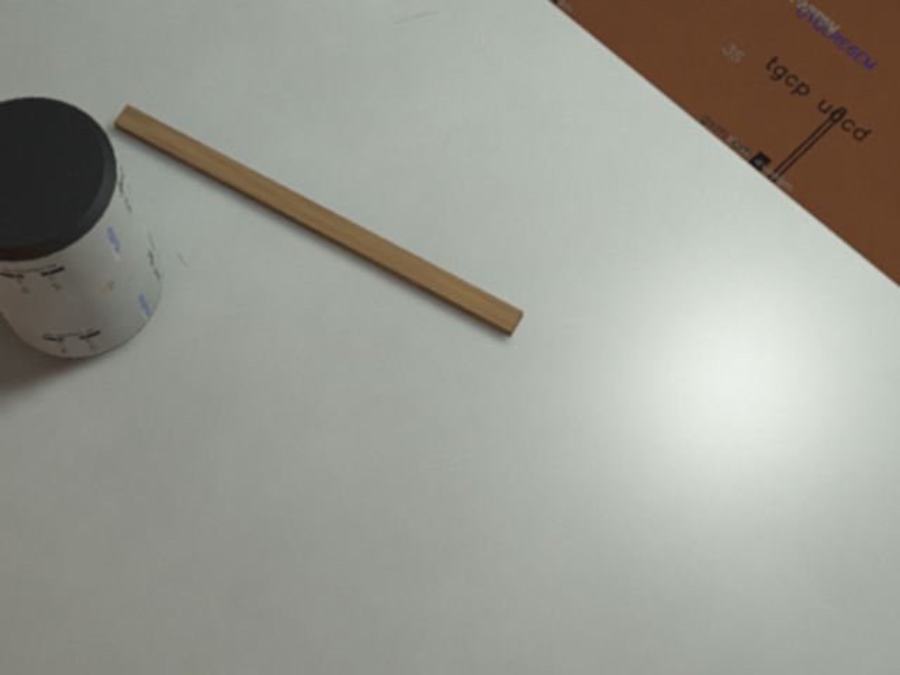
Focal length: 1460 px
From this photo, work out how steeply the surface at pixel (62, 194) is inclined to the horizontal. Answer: 0°
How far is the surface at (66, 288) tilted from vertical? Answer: 0°
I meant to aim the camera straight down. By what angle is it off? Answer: 22°
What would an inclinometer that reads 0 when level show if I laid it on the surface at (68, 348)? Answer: 90°
